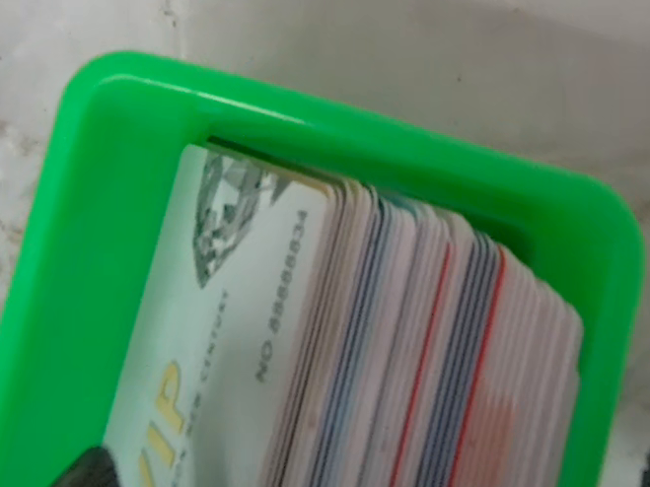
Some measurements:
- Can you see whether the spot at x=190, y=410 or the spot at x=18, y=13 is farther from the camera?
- The spot at x=18, y=13.
